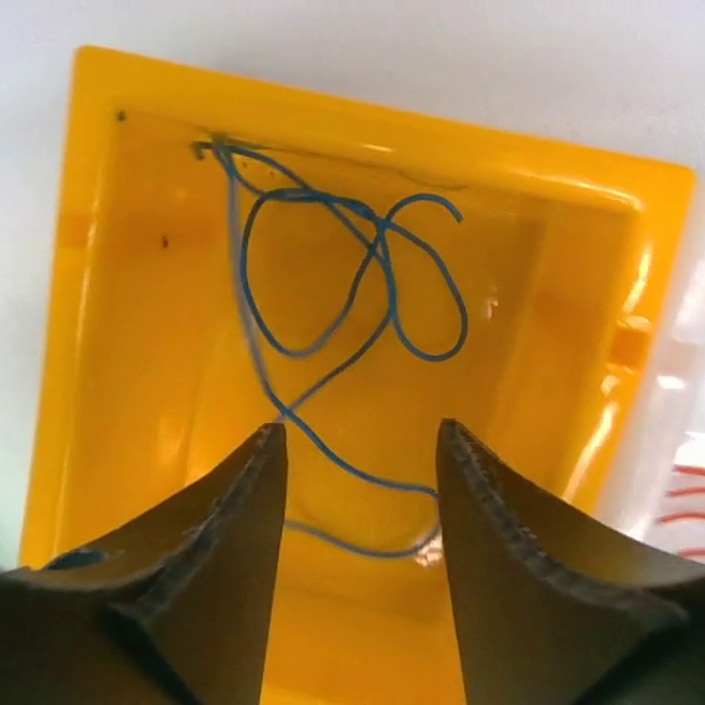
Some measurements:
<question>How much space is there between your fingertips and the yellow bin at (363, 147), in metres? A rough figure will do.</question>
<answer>0.06</answer>
